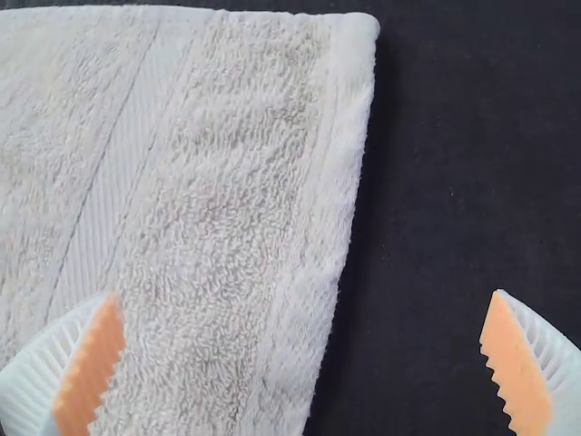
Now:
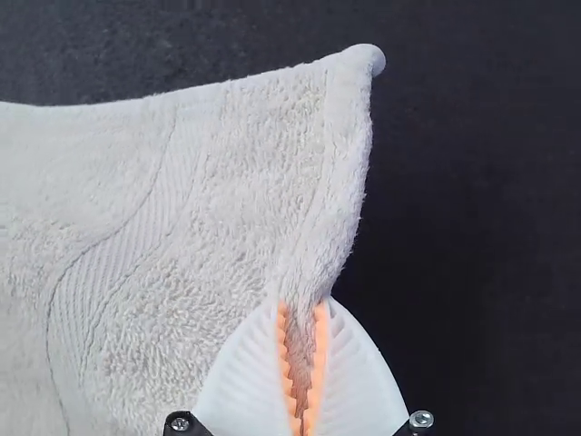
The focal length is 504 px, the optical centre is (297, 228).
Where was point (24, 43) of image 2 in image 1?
out of view
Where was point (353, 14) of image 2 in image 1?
out of view
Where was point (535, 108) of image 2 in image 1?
[534, 27]
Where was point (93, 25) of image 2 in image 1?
out of view
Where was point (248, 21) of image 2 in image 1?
out of view
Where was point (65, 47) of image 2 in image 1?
out of view
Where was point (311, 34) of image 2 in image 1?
out of view
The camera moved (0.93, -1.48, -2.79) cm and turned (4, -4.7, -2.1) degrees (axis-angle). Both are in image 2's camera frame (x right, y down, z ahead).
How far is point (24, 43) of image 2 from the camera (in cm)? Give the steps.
Match in image 1: out of view, so can't triangulate
Depth by eye ≈ 25.9 cm
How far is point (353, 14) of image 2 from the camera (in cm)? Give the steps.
Match in image 1: out of view, so can't triangulate
Depth by eye ≈ 22.8 cm
